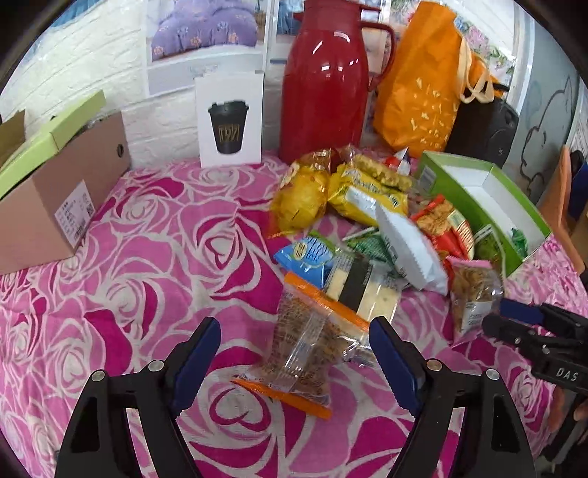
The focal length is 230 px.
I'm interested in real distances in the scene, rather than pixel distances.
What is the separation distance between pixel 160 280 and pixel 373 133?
1.528 ft

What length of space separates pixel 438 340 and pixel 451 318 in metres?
0.034

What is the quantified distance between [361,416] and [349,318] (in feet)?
0.235

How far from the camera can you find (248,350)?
150mm

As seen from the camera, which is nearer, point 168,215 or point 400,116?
point 168,215

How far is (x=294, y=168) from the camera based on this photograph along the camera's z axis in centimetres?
21.8

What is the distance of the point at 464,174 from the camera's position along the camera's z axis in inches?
13.05

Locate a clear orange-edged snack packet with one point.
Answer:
(309, 353)

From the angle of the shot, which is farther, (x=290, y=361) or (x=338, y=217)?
(x=338, y=217)

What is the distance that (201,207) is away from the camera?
238mm

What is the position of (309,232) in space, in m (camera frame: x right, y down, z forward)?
(0.014, -0.026, 0.227)

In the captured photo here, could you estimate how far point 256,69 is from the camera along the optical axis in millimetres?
279

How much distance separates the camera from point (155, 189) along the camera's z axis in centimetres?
25.8

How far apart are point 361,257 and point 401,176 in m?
0.142

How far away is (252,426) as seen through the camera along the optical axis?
0.117 meters

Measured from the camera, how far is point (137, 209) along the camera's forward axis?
23.2cm

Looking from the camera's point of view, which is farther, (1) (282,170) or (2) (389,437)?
(1) (282,170)

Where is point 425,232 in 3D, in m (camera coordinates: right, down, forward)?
(0.128, -0.025, 0.196)
